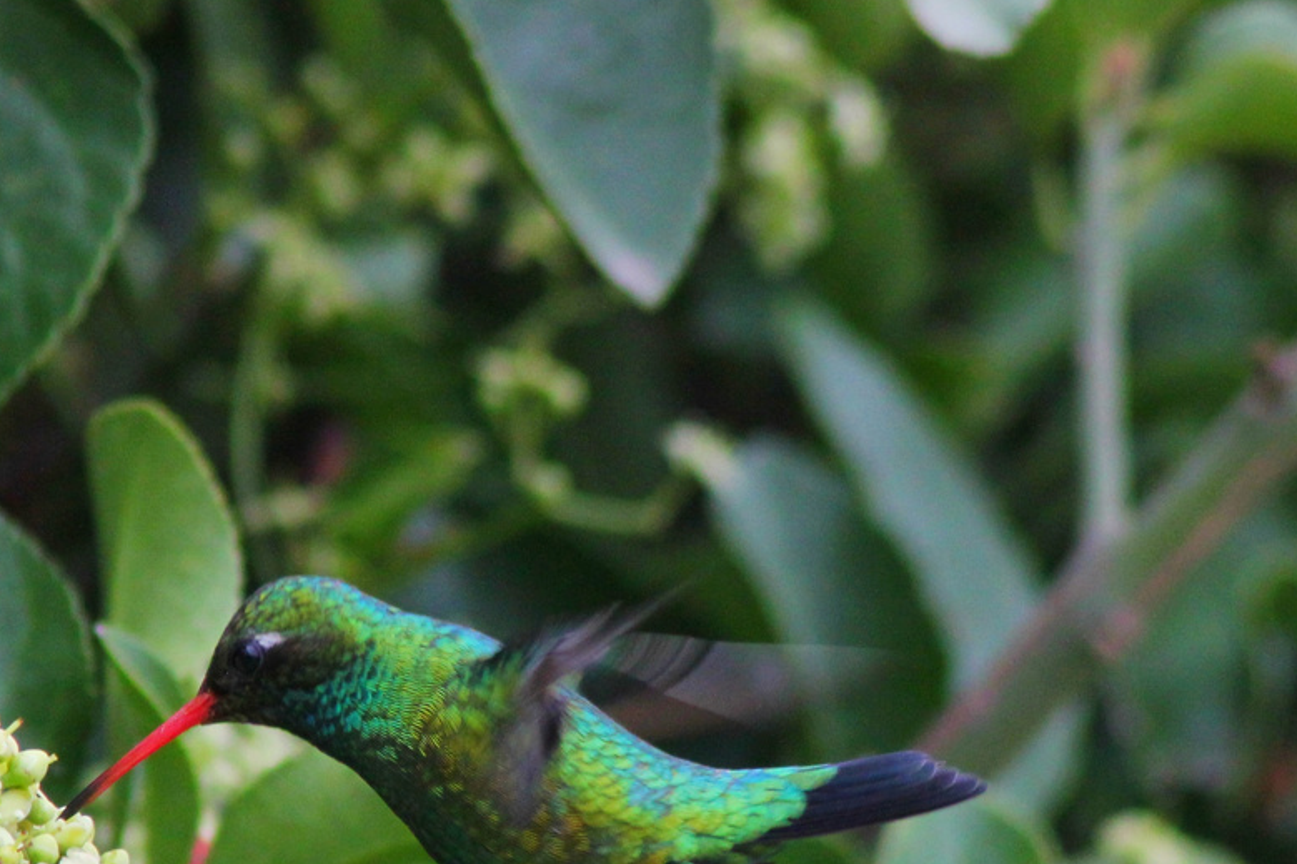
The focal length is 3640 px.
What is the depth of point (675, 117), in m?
0.370
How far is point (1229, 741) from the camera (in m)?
0.517
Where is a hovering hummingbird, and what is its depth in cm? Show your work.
Position in the image: (520, 756)
Edge pixels: (213, 666), (981, 788)
Span in the image = sqrt((981 - 213)^2 + (788 - 666)^2) = 778 px
True span ≈ 7.4 cm
Distance from the camera = focal length * true span / span in the image = 3640 * 7.4 / 778 = 34.6 cm
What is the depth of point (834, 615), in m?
0.468
